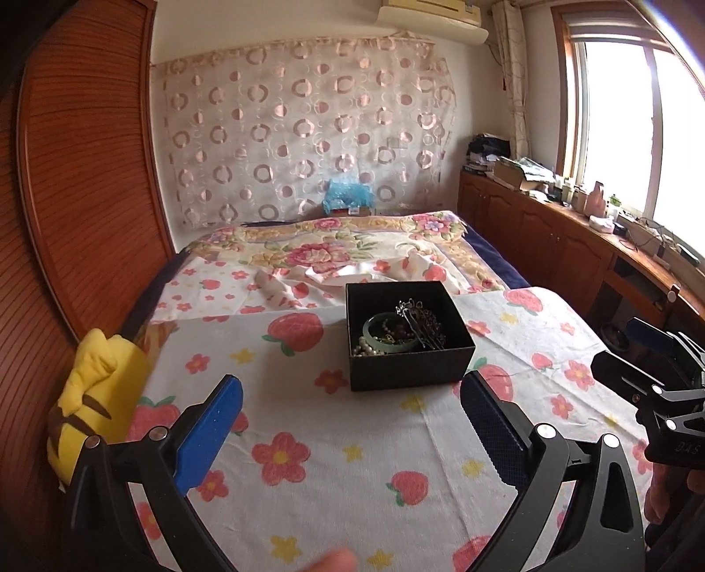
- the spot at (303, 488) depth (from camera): 189 mm.
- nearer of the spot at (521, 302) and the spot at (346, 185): The spot at (521, 302).
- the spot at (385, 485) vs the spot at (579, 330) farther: The spot at (579, 330).
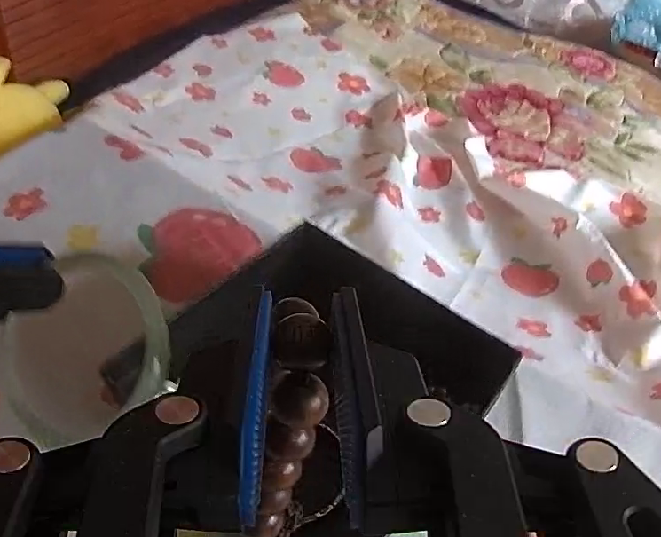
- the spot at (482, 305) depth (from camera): 618 mm.
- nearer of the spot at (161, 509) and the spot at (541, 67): The spot at (161, 509).
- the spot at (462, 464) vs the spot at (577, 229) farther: The spot at (577, 229).
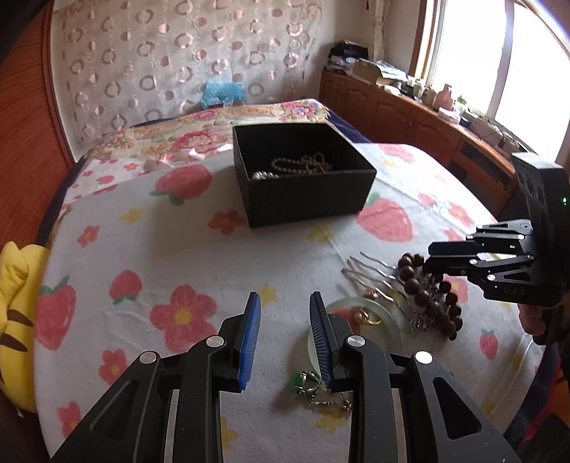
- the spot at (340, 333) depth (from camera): 80 mm.
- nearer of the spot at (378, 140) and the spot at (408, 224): The spot at (408, 224).
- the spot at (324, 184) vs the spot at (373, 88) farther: The spot at (373, 88).
